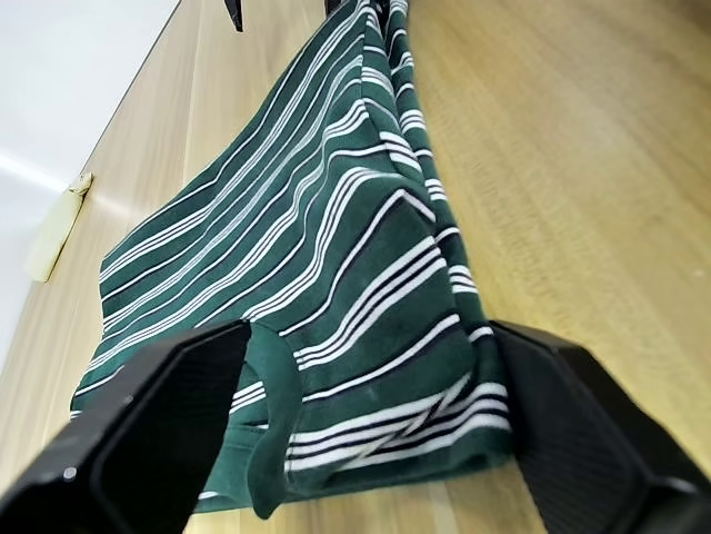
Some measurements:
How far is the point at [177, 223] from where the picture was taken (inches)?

Maybe 10.4 in.

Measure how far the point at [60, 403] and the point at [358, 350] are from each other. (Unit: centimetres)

About 36.8 cm.

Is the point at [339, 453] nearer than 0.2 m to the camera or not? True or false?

True.

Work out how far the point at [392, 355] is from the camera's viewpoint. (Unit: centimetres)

About 10.3 cm.

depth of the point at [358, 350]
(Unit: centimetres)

Approximately 11.1 cm.

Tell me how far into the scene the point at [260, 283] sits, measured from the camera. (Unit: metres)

The depth is 0.171 m.

